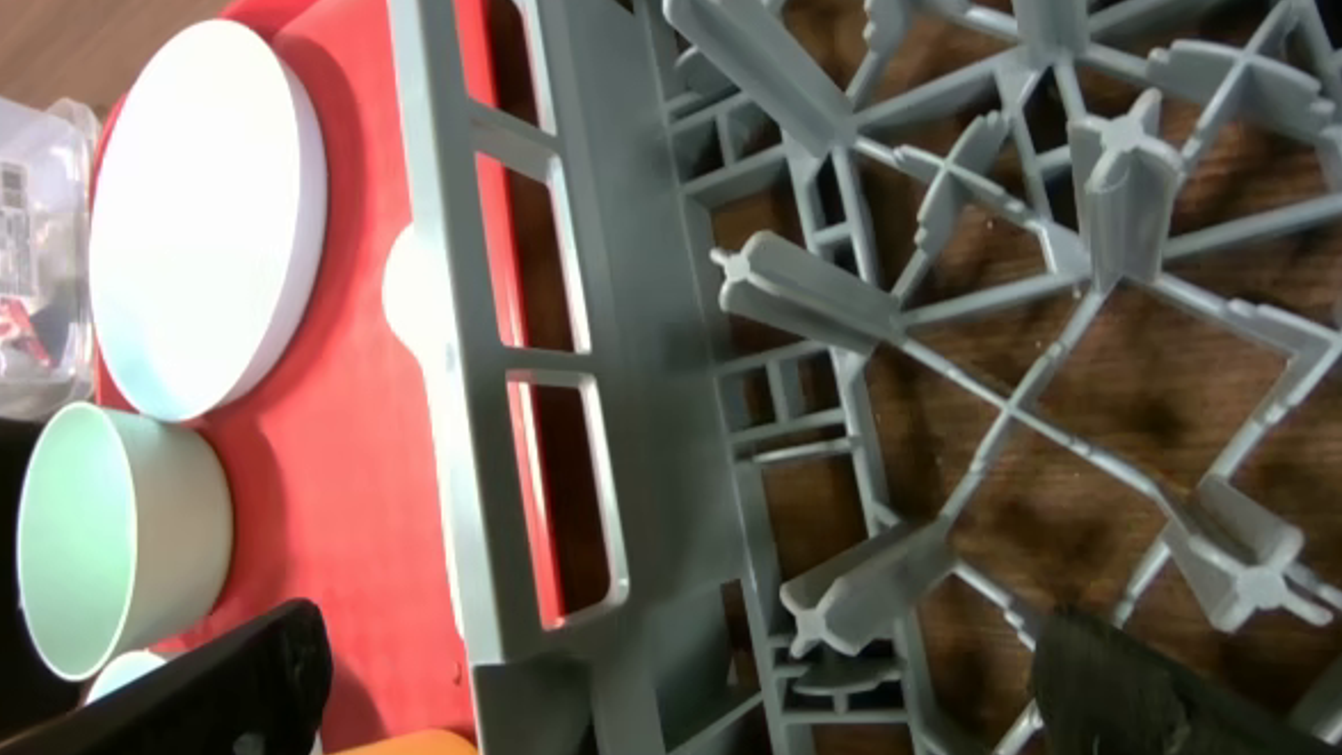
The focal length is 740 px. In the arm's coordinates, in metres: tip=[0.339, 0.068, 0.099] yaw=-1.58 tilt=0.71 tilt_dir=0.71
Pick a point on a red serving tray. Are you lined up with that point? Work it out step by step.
Red serving tray: at (325, 447)
Where the gripper would land, going straight down: (871, 545)
Gap right in the picture: about -0.232 m
Gap up in the picture: about 0.018 m
Picture right, in the arm's axes = (cos(yaw), sin(yaw)) = (cos(-1.58), sin(-1.58)) = (-0.009, -1.000)
Picture up, in the arm's axes = (-sin(yaw), cos(yaw)) = (1.000, -0.009)
Move = gap right * picture right + gap up * picture up = -0.232 * (-0.009, -1.000) + 0.018 * (1.000, -0.009) = (0.020, 0.232) m
Target = tip + move = (0.339, 0.068) + (0.020, 0.232) = (0.359, 0.300) m
Length of the move = sqrt(0.020^2 + 0.232^2) = 0.233 m
Lined up (within 0.02 m)? 0.233 >= 0.02, so no
